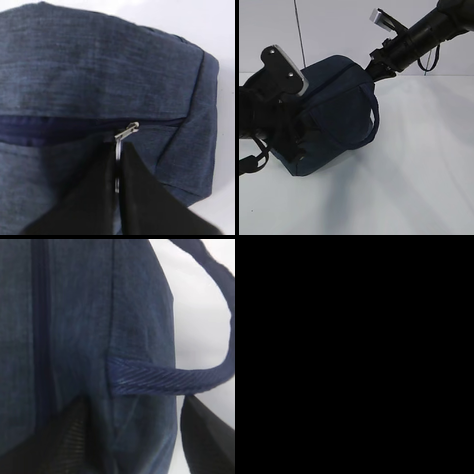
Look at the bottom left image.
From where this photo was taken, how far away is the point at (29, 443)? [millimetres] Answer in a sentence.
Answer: From where the picture was taken, the point at (29, 443) is about 79 mm away.
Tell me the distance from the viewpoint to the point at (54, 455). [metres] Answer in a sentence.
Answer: From where the picture was taken, the point at (54, 455) is about 0.074 m away.
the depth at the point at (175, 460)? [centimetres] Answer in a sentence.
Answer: Measured from the camera, the point at (175, 460) is 23.2 cm away.
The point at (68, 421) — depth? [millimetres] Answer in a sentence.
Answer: Seen from the camera, the point at (68, 421) lies at a depth of 93 mm.
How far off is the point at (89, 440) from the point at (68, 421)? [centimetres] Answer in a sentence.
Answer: The Euclidean distance from the point at (68, 421) to the point at (89, 440) measures 2.9 cm.
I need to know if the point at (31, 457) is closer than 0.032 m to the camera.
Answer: no
